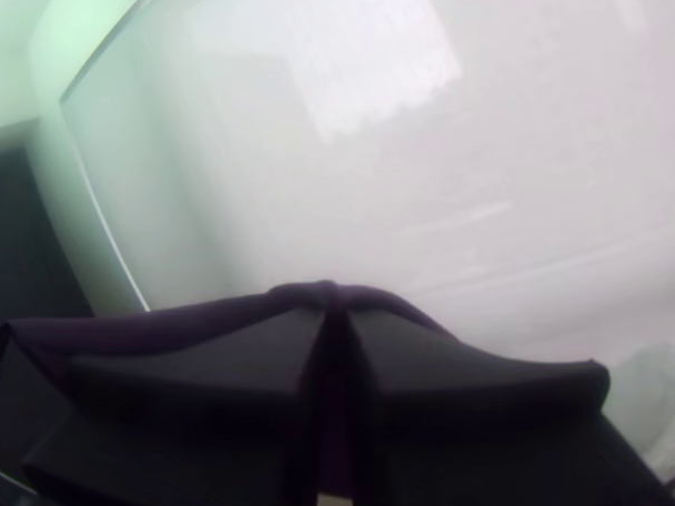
The spot at pixel (161,198) is at a depth of 100.1 centimetres.
The photo places the spot at pixel (54,71) at a depth of 97.9 centimetres.
Taking depth into account, the spot at pixel (426,72) and the spot at pixel (611,236) are 48.3 centimetres apart.
Looking at the spot at pixel (426,72) and the spot at pixel (154,82), the one further back is the spot at pixel (154,82).
As the crow flies, the spot at pixel (161,198) to the spot at pixel (603,47) is 112.5 centimetres.
The range from the camera to the spot at pixel (454,113) is 63.4 centimetres.
Straight-line distance, the spot at pixel (54,71) to the spot at pixel (454,113): 134.4 centimetres.
The depth of the spot at pixel (603,47) is 47.4 centimetres.
